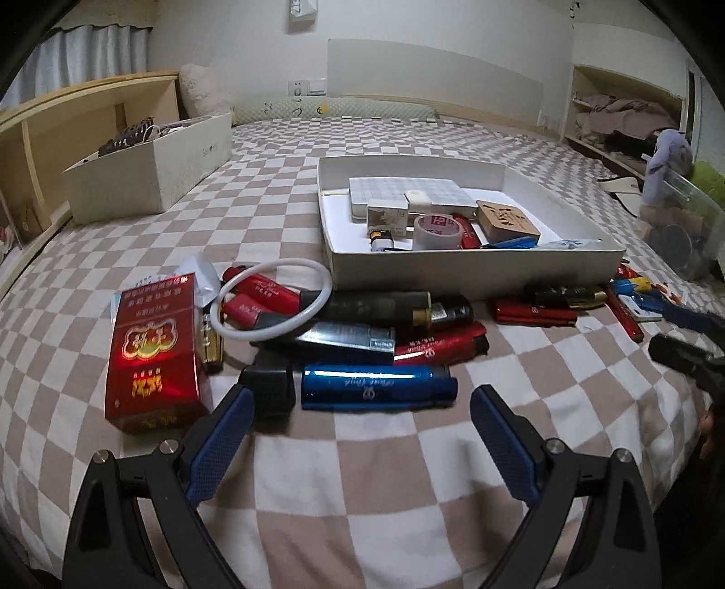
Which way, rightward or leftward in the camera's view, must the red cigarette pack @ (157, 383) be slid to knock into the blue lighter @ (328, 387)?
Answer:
rightward
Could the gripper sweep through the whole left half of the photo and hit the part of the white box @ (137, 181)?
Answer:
yes
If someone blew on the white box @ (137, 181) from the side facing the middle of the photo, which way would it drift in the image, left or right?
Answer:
left
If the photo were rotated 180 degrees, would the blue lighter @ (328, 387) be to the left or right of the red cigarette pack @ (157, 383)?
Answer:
left
